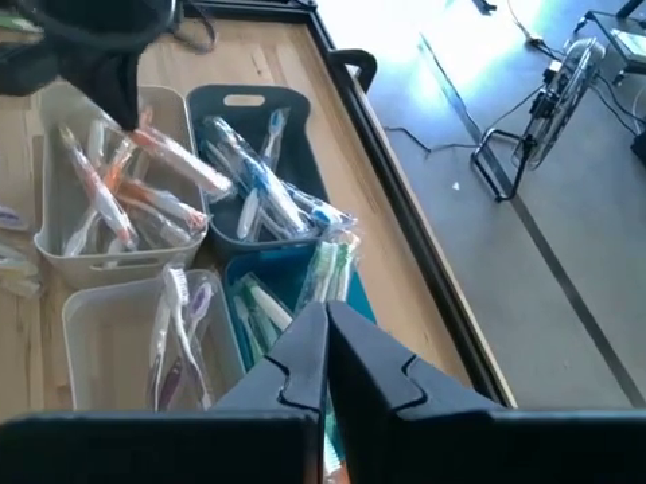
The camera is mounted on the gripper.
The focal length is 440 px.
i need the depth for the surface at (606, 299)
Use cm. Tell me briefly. From the lens, the surface at (606, 299) is about 184.5 centimetres away.
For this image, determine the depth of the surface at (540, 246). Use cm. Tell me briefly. The surface at (540, 246) lies at roughly 187.9 centimetres from the camera.
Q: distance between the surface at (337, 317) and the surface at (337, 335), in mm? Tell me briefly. Between the surface at (337, 317) and the surface at (337, 335), the distance is 7 millimetres.
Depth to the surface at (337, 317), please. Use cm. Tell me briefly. The surface at (337, 317) sits 9.3 centimetres from the camera.
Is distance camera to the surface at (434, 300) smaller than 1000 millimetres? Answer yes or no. Yes
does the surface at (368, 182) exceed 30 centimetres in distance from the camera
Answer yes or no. Yes
